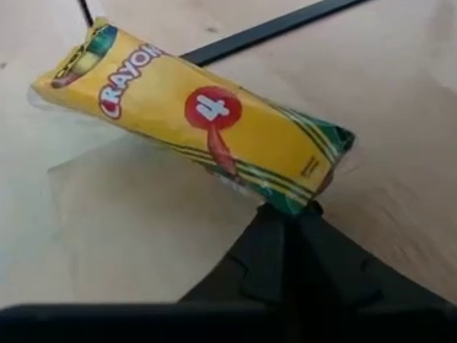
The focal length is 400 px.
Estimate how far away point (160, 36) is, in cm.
18.6
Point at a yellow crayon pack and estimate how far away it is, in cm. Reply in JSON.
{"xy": [261, 144], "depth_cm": 10.1}
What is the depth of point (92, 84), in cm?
10.9
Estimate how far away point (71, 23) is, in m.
0.205
